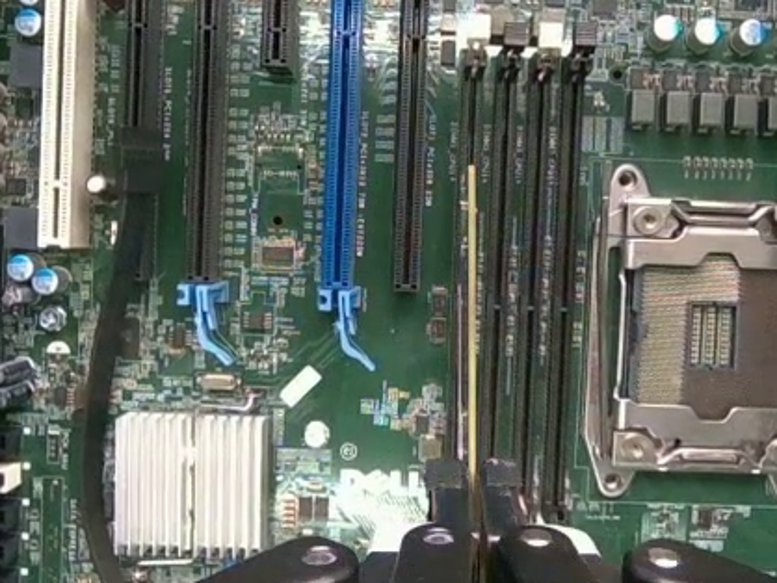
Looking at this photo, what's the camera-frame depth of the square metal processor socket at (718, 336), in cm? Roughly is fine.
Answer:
I'd estimate 23 centimetres.
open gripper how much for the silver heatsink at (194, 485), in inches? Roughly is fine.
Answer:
The silver heatsink at (194, 485): about 2 inches.
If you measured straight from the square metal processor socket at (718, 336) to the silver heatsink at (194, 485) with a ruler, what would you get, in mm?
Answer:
Looks like 167 millimetres.
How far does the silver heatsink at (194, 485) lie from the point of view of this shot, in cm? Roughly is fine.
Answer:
Maybe 22 centimetres.
